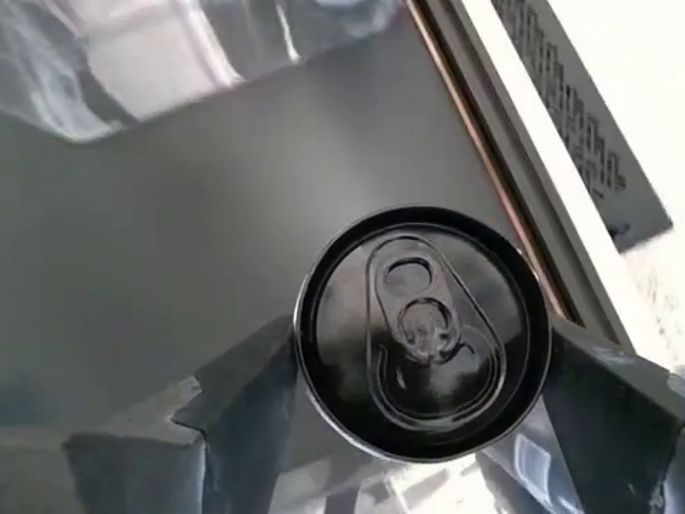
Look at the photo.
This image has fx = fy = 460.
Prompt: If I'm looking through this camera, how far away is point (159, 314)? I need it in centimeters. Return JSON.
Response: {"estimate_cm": 26.1}

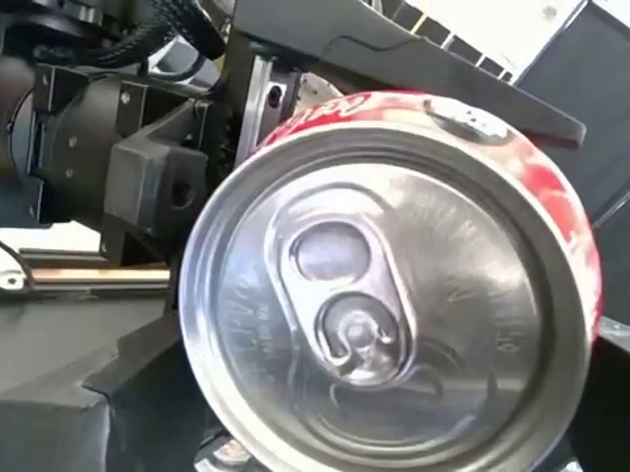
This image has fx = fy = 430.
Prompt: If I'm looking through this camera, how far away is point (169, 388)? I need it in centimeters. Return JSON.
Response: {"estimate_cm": 7.7}

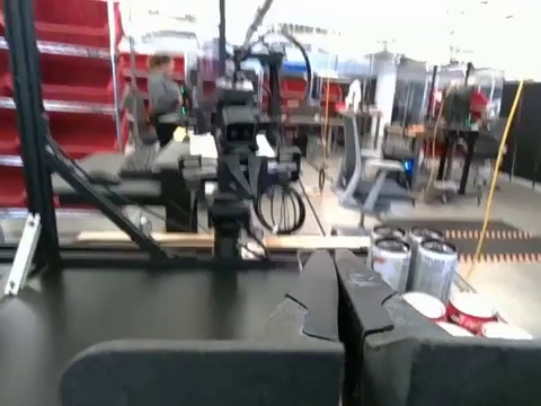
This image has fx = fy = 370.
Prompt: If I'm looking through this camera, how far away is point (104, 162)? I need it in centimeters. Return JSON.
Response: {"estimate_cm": 131.1}

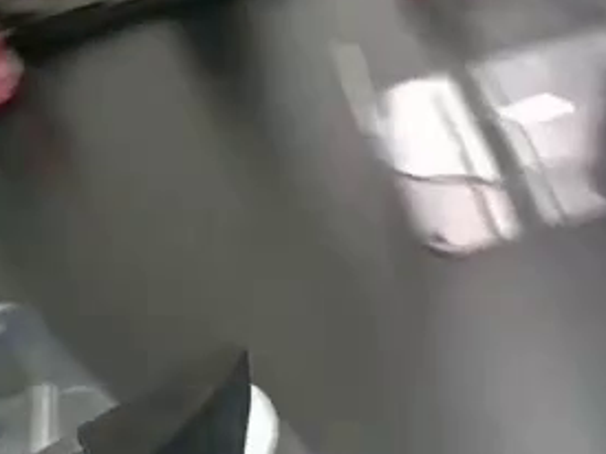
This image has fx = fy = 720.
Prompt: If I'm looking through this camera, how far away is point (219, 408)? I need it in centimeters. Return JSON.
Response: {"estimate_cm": 8.9}

